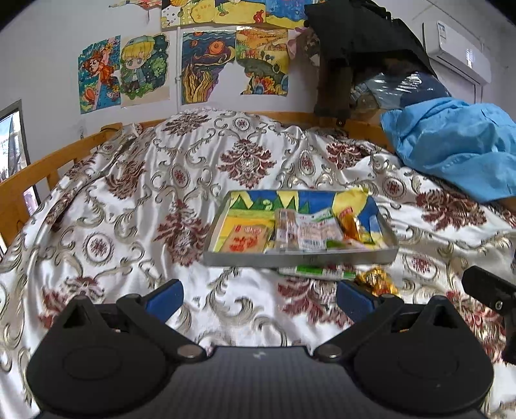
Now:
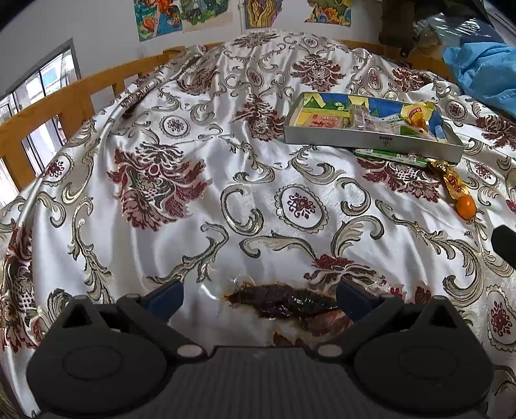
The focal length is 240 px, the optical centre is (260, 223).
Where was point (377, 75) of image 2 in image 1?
[310, 158]
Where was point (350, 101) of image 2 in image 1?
[278, 197]
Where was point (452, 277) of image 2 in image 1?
hidden
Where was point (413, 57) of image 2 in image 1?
[350, 125]
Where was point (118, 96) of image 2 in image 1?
[50, 193]
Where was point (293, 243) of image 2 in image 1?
hidden
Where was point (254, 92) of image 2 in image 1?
[179, 195]
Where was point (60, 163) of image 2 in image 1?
out of view
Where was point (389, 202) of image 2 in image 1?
[308, 340]
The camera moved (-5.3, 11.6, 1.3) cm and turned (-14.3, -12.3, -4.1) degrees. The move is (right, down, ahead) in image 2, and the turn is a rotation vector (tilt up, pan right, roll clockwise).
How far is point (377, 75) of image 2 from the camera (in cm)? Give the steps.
In image 1: (310, 158)
Lens distortion: too large to triangulate
Depth by eye ≈ 58.3 cm
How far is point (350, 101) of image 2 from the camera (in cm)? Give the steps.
In image 1: (278, 197)
Lens distortion: too large to triangulate
Depth by eye ≈ 53.8 cm
